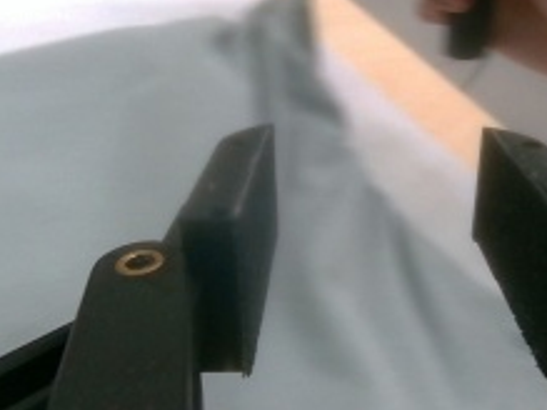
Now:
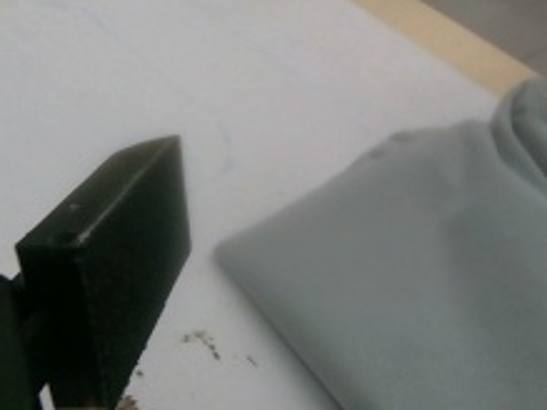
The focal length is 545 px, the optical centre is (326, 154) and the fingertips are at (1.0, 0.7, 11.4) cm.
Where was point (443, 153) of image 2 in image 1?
[163, 38]
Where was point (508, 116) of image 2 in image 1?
[251, 14]
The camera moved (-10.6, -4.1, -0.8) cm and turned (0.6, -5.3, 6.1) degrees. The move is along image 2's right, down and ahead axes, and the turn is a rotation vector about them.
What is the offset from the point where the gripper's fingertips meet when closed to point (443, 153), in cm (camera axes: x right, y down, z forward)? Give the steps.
In image 1: (163, 38)
Lens distortion: small
Corrected for the turn = (163, 38) rotated by (-0.6, 5.3, -6.1) degrees = (206, 61)
Disparity in x = 206 - 443 = -237 px
Pixels from centre = 206 - 326 = -120 px
Depth = (focal length * move right - pixels from centre * move ahead) / disparity = (545 * (-10.6) - (-120) * (-0.8)) / (-237) = (-5777 - 96) / (-237) = -5873 / (-237) = 24.8 cm
Right of the camera = (x - centre x) * depth / focal length = (443 - 326) * 24.8 / 545 = 5.3 cm
Down from the camera = (y - centre y) * depth / focal length = (153 - 154) * 24.8 / 545 = 0.0 cm
Offset = (right, down, depth) - fingertips = (5.3, 0.0, 24.8) - (1.0, 0.7, 11.4) = (4.3, -0.7, 13.4) cm
Is that point where the fingertips would close? no
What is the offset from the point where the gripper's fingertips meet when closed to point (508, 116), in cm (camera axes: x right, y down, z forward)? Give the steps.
In image 1: (251, 14)
Lens distortion: small
Corrected for the turn = (251, 14) rotated by (-0.6, 5.3, -6.1) degrees = (288, 27)
Disparity in x = 288 - 508 = -220 px
Pixels from centre = 288 - 326 = -38 px
Depth = (focal length * move right - pixels from centre * move ahead) / disparity = (545 * (-10.6) - (-38) * (-0.8)) / (-220) = (-5777 - 30.4) / (-220) = -5807.4 / (-220) = 26.4 cm
Right of the camera = (x - centre x) * depth / focal length = (508 - 326) * 26.4 / 545 = 8.8 cm
Down from the camera = (y - centre y) * depth / focal length = (116 - 154) * 26.4 / 545 = -1.8 cm
Offset = (right, down, depth) - fingertips = (8.8, -1.8, 26.4) - (1.0, 0.7, 11.4) = (7.8, -2.5, 15.0) cm
Is that point where the fingertips would close? no
